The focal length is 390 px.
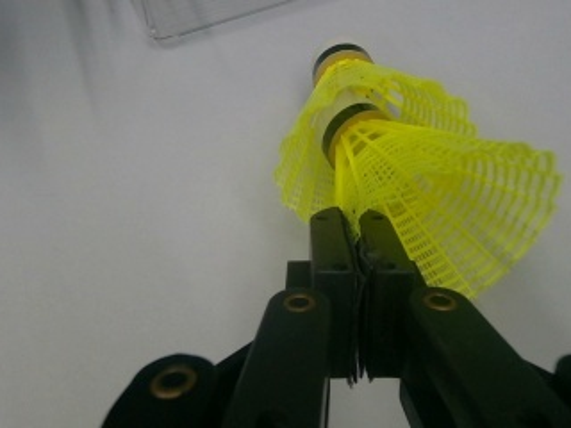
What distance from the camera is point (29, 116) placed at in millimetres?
196

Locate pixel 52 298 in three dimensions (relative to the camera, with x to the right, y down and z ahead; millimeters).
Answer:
(-89, 33, 156)

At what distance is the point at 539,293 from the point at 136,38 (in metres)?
0.223

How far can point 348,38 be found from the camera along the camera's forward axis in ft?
0.633

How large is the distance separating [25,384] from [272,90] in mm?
153

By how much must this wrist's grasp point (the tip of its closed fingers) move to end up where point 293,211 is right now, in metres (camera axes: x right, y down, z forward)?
(-0.013, -0.008, 0.046)

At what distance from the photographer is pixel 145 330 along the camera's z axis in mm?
146

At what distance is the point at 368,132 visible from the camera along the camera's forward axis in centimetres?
10.4

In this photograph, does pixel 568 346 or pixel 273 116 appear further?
pixel 273 116

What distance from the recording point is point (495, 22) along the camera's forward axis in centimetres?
18.6

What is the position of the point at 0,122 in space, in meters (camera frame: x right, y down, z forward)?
(-0.137, -0.045, 0.197)

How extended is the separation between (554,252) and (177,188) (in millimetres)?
151

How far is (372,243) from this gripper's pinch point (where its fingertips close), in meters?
0.028

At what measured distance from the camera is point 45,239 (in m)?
0.167

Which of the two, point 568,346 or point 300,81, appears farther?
point 300,81

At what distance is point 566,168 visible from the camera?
0.492 ft

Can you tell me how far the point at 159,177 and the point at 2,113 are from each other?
94mm

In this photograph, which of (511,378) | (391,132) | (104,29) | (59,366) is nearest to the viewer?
(511,378)

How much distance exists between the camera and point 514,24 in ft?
0.604

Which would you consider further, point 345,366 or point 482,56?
point 482,56

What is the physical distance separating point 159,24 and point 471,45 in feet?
0.531

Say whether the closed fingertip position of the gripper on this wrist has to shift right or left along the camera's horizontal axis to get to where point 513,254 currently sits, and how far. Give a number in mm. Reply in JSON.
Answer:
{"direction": "right", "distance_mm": 67}

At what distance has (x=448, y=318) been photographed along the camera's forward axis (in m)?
0.063

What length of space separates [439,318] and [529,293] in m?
0.094

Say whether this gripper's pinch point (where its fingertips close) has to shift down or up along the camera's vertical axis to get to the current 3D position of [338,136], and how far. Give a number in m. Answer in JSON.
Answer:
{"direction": "up", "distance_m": 0.029}

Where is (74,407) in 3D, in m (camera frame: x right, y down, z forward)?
(-0.072, 0.067, 0.138)

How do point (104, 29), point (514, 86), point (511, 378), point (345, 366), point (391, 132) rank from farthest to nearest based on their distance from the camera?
point (104, 29)
point (514, 86)
point (391, 132)
point (345, 366)
point (511, 378)
